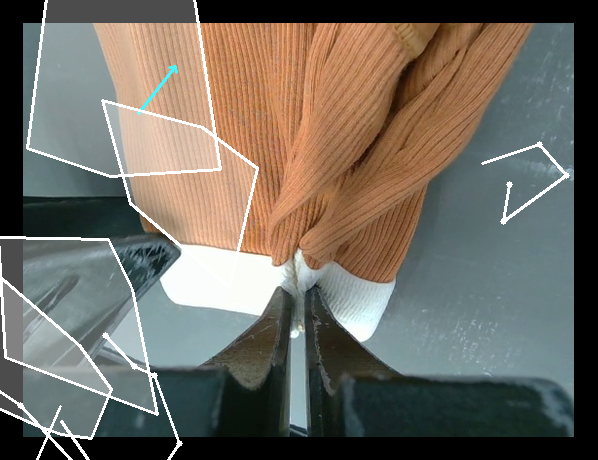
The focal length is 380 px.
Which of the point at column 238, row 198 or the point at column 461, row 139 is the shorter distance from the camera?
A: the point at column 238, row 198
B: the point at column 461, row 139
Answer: B
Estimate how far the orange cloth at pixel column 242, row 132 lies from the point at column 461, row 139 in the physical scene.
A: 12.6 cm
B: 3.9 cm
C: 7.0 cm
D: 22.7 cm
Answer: C
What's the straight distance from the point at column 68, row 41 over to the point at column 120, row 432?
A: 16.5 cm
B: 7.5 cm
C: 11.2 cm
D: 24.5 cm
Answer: A
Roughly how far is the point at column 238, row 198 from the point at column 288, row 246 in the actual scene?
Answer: 2.9 cm
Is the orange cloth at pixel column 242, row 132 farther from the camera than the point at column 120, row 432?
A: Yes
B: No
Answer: A
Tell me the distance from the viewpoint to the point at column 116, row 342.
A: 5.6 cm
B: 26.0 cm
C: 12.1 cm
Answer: B
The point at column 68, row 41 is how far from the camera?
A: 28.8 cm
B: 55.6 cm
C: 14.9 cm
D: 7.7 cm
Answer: C
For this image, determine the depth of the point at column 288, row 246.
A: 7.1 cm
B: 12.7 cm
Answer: B
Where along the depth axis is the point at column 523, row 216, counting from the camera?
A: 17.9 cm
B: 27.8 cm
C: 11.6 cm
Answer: C
